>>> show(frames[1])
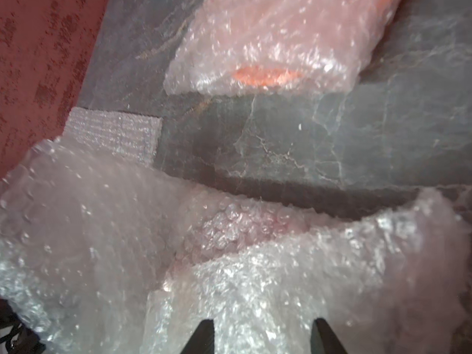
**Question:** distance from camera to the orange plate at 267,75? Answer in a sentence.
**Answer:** From the lens, the orange plate at 267,75 is about 15.1 centimetres away.

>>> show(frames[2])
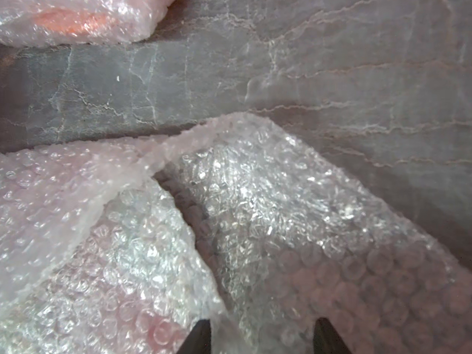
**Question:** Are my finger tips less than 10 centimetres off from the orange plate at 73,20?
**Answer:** No.

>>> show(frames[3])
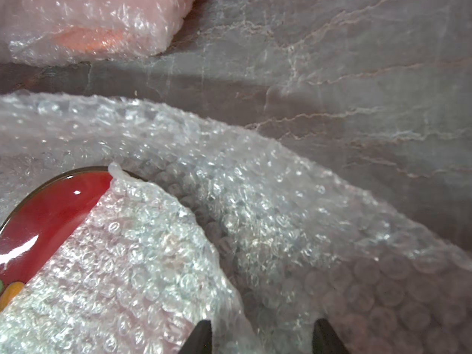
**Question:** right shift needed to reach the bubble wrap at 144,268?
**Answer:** No.

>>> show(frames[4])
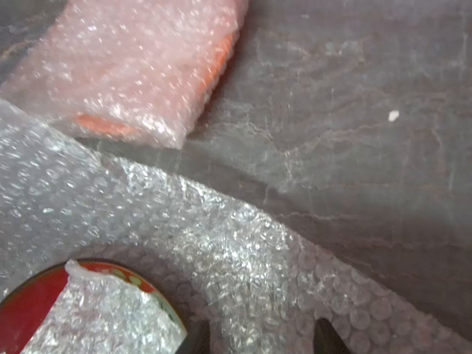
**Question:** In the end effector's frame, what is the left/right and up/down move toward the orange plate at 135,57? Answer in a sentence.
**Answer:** To point right at the orange plate at 135,57, I need to shift 7.9 centimetres left and 8.8 centimetres up.

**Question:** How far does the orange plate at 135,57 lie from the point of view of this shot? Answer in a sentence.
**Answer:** The orange plate at 135,57 is at a depth of 16.0 centimetres.

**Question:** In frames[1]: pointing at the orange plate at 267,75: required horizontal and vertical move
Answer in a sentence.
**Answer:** Lining up the fingers on the orange plate at 267,75 means moving them 0.4 centimetres right and 7.8 centimetres up.

